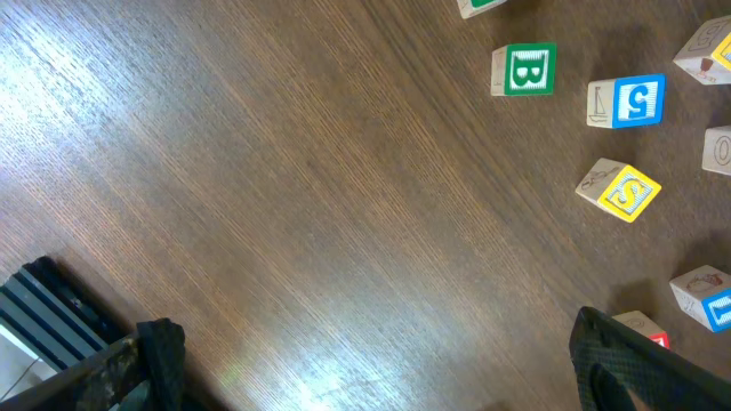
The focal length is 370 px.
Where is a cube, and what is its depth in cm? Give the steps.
Location: (701, 287)
Edge pixels: (700, 267), (700, 322)
Span in pixels = 322 - 267 = 55 px
True span: about 4.1 cm
Depth = focal length * true span / span in pixels = 370 * 4.1 / 55 = 27.6 cm
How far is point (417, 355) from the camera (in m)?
0.32
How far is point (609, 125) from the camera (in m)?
0.24
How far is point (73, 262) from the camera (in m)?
0.31
